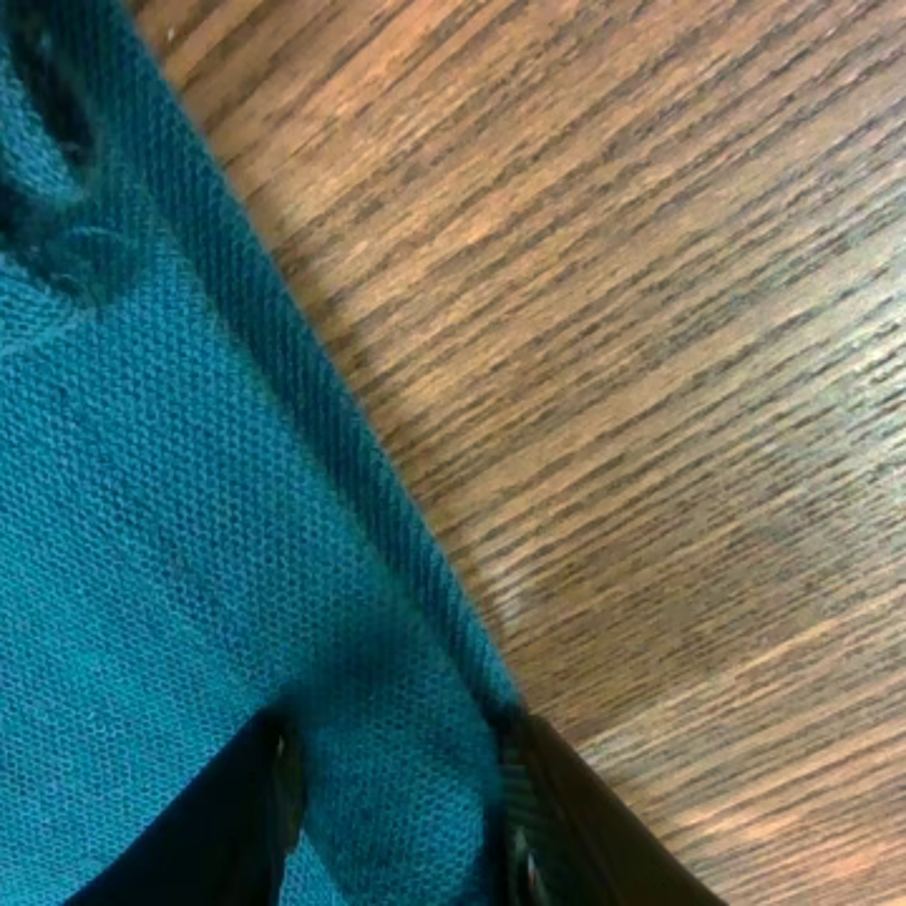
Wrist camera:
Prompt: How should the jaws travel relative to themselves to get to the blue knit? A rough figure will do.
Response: left by 4 centimeters; up by 3 centimeters; forward by 1 centimeter

